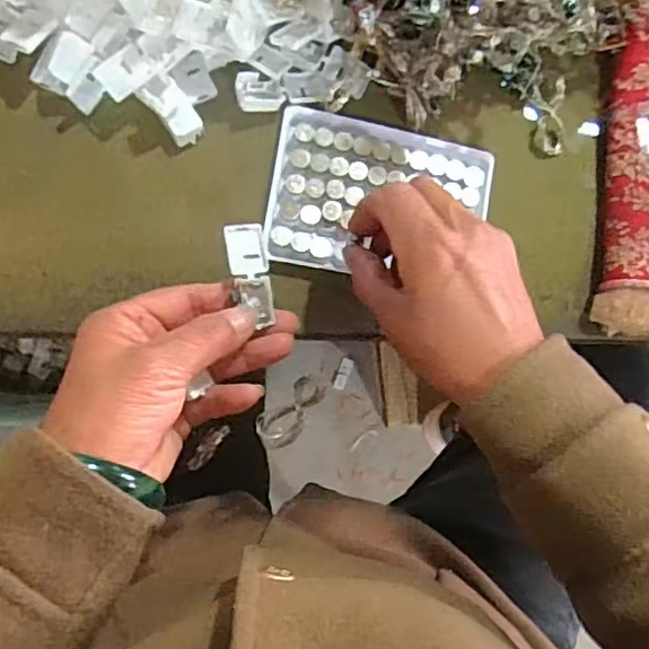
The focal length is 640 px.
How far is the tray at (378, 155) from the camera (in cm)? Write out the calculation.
Opposite edges: (268, 192), (491, 192)
Real size ≈ 13.2 cm
Apparent size = 491 - 268 = 223 px
Depth = focal length × real size / apparent size = 640 × 13.2 / 223 = 37.9 cm
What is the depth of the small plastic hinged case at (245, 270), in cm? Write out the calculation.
Opposite edges: (241, 223), (259, 331)
Real size ≈ 5.6 cm
Apparent size = √((259 - 241)² + (331 - 223)²) = 109 px
Depth = focal length × real size / apparent size = 640 × 5.6 / 109 = 32.9 cm
